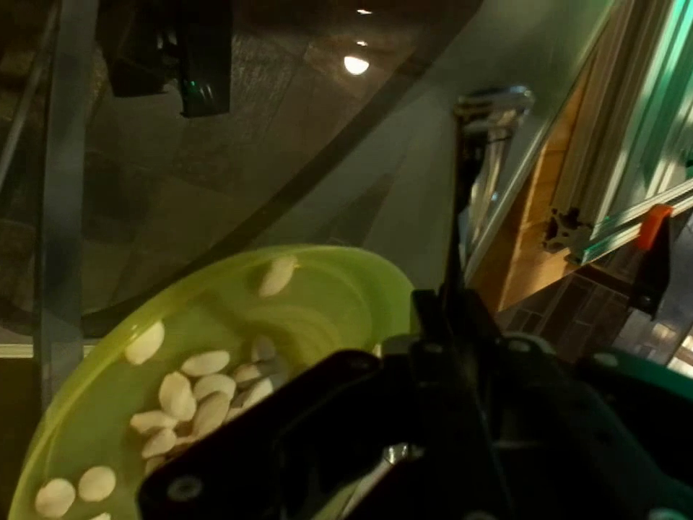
How much deeper does the point at (110,212) sit in the image than the point at (672,201)? -> 47.4cm.
Given the point at (13,115) and the point at (295,365), return the one farther from the camera. -> The point at (13,115).
Which of these is closer to the viewer: the point at (288,339) or the point at (360,158)? -> The point at (288,339).
What is the distance between the point at (295,365) and the point at (13,115), measured point to point? -> 76.2cm.
Need depth of the point at (172,380) from the camera. -> 19.3cm.
